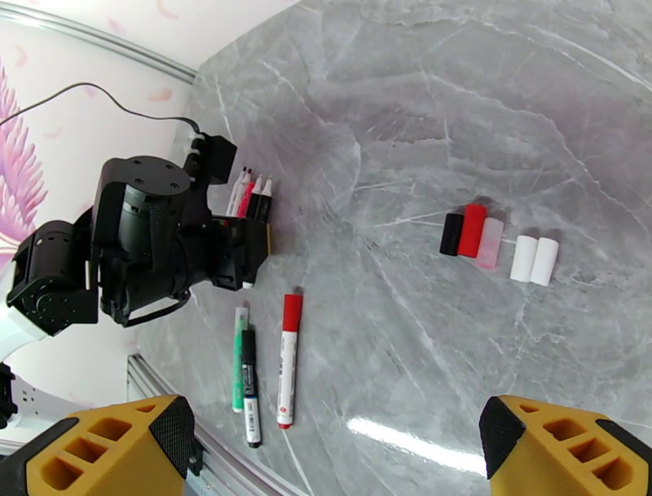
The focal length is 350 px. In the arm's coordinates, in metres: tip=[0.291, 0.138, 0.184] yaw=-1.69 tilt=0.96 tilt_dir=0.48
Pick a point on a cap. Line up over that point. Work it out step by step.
Cap: pixel (292, 303)
Where the gripper would land: (491, 365)
Offset right in the picture ≈ -0.191 m
Offset up in the picture ≈ 0.062 m
Picture right, in the arm's axes = (cos(yaw), sin(yaw)) = (cos(-1.69), sin(-1.69)) = (-0.119, -0.993)
Picture up, in the arm's axes = (-sin(yaw), cos(yaw)) = (0.993, -0.119)
Move = offset right · picture right + offset up · picture up = -0.191 · (-0.119, -0.993) + 0.062 · (0.993, -0.119) = (0.084, 0.182) m
Target = tip + move = (0.291, 0.138) + (0.084, 0.182) = (0.375, 0.320) m
Length of the move = √(0.084² + 0.182²) = 0.200 m
Lined up to begin with (within 0.02 m)? 0.200 ≥ 0.02, so no
